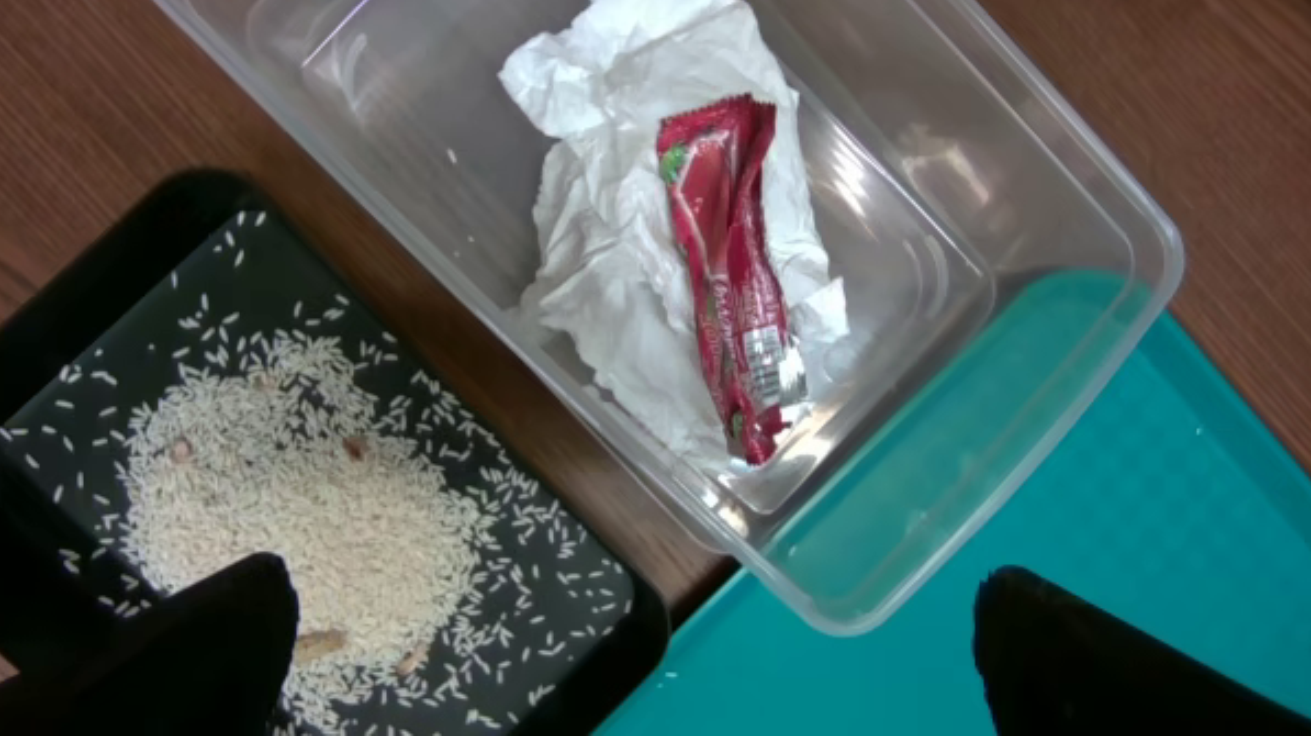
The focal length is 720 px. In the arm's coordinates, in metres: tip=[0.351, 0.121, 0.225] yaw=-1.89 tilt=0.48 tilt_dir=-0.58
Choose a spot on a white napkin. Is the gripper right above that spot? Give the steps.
White napkin: at (659, 53)
Spot straight below the gripper: (569, 423)
Error right in the image ≈ 0.034 m
Error up in the image ≈ 0.153 m
Image right, in the arm's axes = (cos(yaw), sin(yaw)) = (cos(-1.89), sin(-1.89)) = (-0.314, -0.949)
Image up, in the arm's axes = (-sin(yaw), cos(yaw)) = (0.949, -0.314)
Move = error right × image right + error up × image up = 0.034 × (-0.314, -0.949) + 0.153 × (0.949, -0.314) = (0.135, -0.080) m
Goal = tip + move = (0.351, 0.121) + (0.135, -0.080) = (0.486, 0.041) m
Distance to move = √(0.135² + (-0.080)²) = 0.157 m
Lined up (within 0.02 m)? 0.157 ≥ 0.02, so no
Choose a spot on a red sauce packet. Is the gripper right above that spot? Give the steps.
Red sauce packet: at (716, 139)
Spot straight below the gripper: (569, 423)
Error right in the image ≈ 0.053 m
Error up in the image ≈ 0.113 m
Image right, in the arm's axes = (cos(yaw), sin(yaw)) = (cos(-1.89), sin(-1.89)) = (-0.314, -0.949)
Image up, in the arm's axes = (-sin(yaw), cos(yaw)) = (0.949, -0.314)
Move = error right × image right + error up × image up = 0.053 × (-0.314, -0.949) + 0.113 × (0.949, -0.314) = (0.091, -0.086) m
Goal = tip + move = (0.351, 0.121) + (0.091, -0.086) = (0.442, 0.035) m
Distance to move = √(0.091² + (-0.086)²) = 0.125 m
Lined up (within 0.02 m)? 0.125 ≥ 0.02, so no
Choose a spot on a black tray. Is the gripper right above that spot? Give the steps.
Black tray: at (97, 326)
Spot straight below the gripper: (569, 423)
Error right in the image ≈ -0.198 m
Error up in the image ≈ 0.041 m
Image right, in the arm's axes = (cos(yaw), sin(yaw)) = (cos(-1.89), sin(-1.89)) = (-0.314, -0.949)
Image up, in the arm's axes = (-sin(yaw), cos(yaw)) = (0.949, -0.314)
Move = error right × image right + error up × image up = -0.198 × (-0.314, -0.949) + 0.041 × (0.949, -0.314) = (0.101, 0.175) m
Goal = tip + move = (0.351, 0.121) + (0.101, 0.175) = (0.452, 0.296) m
Distance to move = √(0.101² + 0.175²) = 0.202 m
Lined up (within 0.02 m)? 0.202 ≥ 0.02, so no
